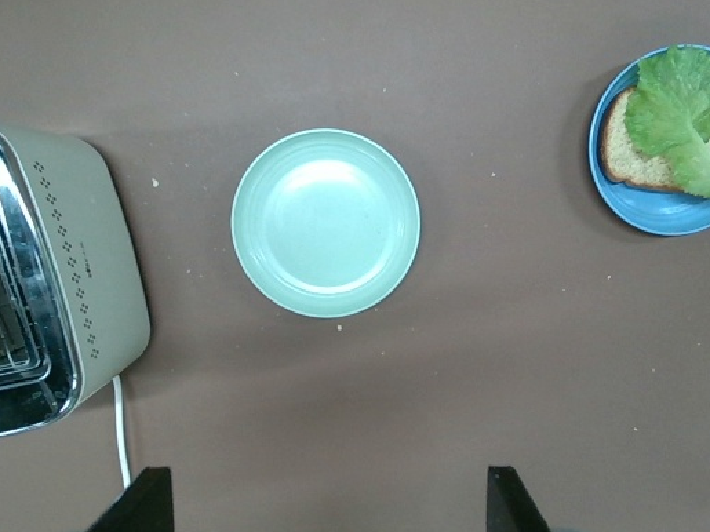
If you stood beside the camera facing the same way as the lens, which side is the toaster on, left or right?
Left
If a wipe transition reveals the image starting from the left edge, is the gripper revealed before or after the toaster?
After
